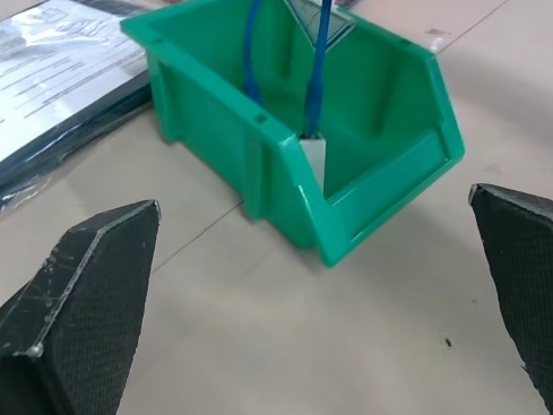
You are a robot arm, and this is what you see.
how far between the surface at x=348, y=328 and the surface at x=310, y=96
around 0.13 m

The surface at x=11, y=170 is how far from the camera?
around 0.25 m

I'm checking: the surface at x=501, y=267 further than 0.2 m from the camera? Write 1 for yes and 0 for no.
0

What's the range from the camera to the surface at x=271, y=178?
around 0.23 m

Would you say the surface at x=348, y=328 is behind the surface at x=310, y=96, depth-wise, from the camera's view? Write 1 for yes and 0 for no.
0

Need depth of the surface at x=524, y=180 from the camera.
around 0.28 m

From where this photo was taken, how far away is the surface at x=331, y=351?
around 0.20 m

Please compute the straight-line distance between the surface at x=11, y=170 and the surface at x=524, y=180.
around 0.31 m

